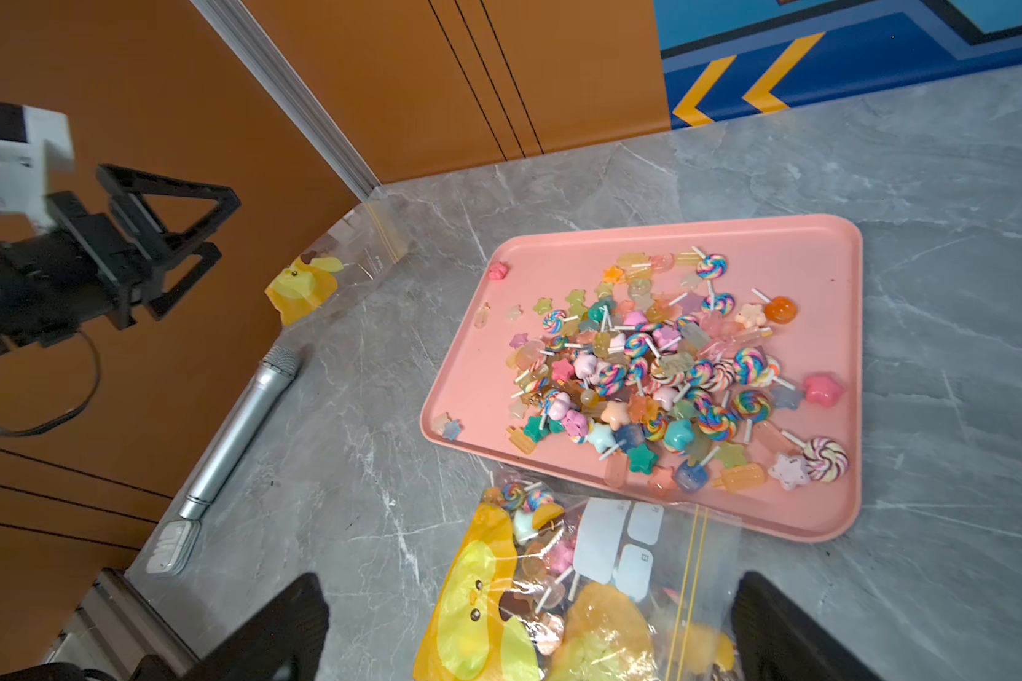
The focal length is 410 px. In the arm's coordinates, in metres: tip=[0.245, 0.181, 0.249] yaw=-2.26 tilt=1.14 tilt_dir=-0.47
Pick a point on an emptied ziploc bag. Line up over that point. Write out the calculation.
Emptied ziploc bag: pixel (575, 641)
Where the gripper would land: (673, 649)
Error right in the image ≈ -0.060 m
Error up in the image ≈ 0.005 m
Image right, in the arm's axes = (cos(yaw), sin(yaw)) = (cos(-2.26), sin(-2.26)) = (-0.636, -0.772)
Image up, in the arm's axes = (-sin(yaw), cos(yaw)) = (0.772, -0.636)
Move = error right · image right + error up · image up = -0.060 · (-0.636, -0.772) + 0.005 · (0.772, -0.636) = (0.042, 0.043) m
New position = tip + move = (0.245, 0.181) + (0.042, 0.043) = (0.287, 0.224) m
Length of the move = √(0.042² + 0.043²) = 0.060 m
Already lined up (within 0.02 m)? 0.060 ≥ 0.02, so no
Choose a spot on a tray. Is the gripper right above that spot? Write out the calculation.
Tray: pixel (796, 257)
Where the gripper would land: (673, 649)
Error right in the image ≈ 0.156 m
Error up in the image ≈ 0.275 m
Image right, in the arm's axes = (cos(yaw), sin(yaw)) = (cos(-2.26), sin(-2.26)) = (-0.636, -0.772)
Image up, in the arm's axes = (-sin(yaw), cos(yaw)) = (0.772, -0.636)
Move = error right · image right + error up · image up = 0.156 · (-0.636, -0.772) + 0.275 · (0.772, -0.636) = (0.113, -0.295) m
New position = tip + move = (0.245, 0.181) + (0.113, -0.295) = (0.358, -0.114) m
Length of the move = √(0.113² + (-0.295)²) = 0.316 m
Lined up (within 0.02 m)? 0.316 ≥ 0.02, so no
